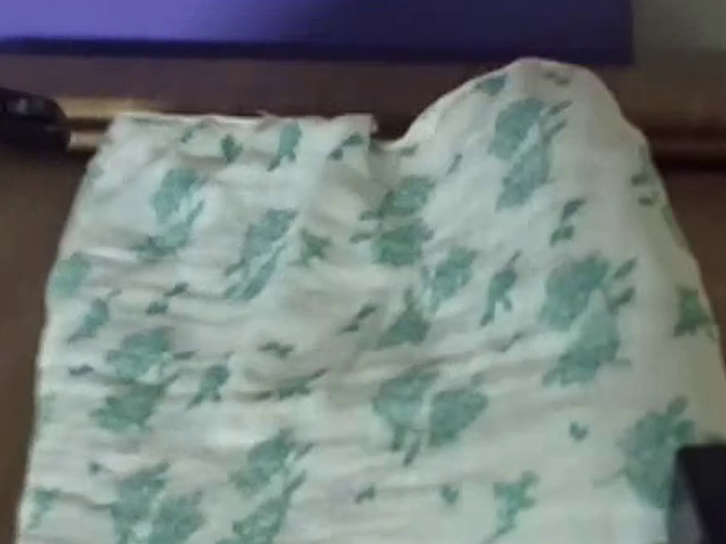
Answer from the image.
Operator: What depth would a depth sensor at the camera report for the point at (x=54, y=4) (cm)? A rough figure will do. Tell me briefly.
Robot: Estimated at 42 centimetres.
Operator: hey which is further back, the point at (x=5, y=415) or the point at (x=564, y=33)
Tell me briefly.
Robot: The point at (x=564, y=33) is further.
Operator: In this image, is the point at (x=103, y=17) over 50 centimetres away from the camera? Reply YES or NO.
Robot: NO
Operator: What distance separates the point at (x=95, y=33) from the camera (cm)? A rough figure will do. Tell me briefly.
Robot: Somewhere near 42 centimetres.
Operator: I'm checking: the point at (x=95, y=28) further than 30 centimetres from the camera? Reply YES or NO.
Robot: YES
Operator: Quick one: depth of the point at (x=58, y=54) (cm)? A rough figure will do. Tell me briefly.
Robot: I'd say 42 centimetres.
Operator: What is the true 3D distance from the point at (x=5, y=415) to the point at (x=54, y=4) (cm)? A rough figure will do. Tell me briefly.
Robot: It comes to 17 centimetres.
